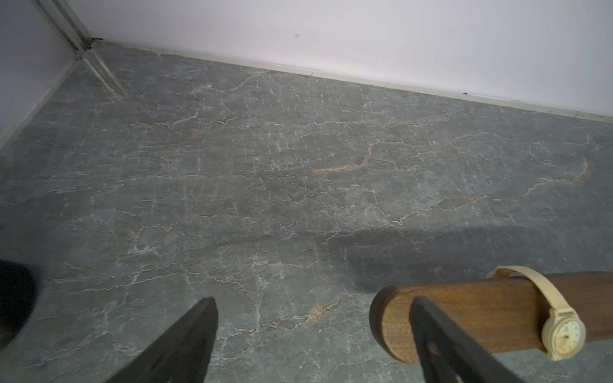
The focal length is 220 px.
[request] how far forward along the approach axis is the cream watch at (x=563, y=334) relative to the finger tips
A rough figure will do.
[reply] Around 0.04 metres
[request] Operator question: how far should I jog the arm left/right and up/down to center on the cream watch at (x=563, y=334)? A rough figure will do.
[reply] 0.20 metres to the right and 0.08 metres down
